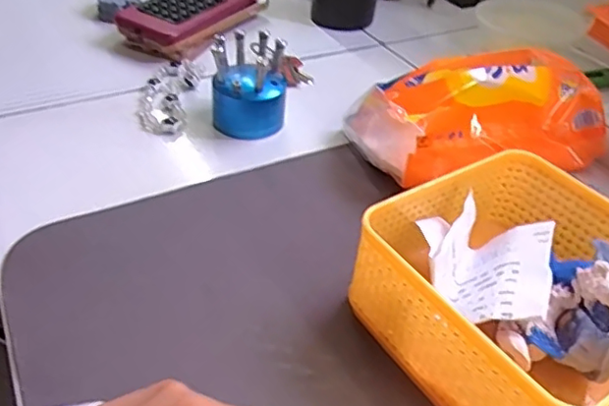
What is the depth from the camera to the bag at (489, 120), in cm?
42.8
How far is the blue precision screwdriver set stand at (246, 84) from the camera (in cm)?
46.2
